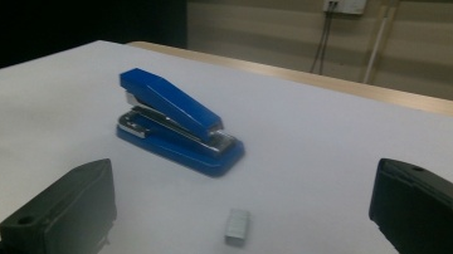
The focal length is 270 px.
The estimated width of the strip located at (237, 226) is 15 mm.
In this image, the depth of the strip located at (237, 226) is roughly 187 mm.
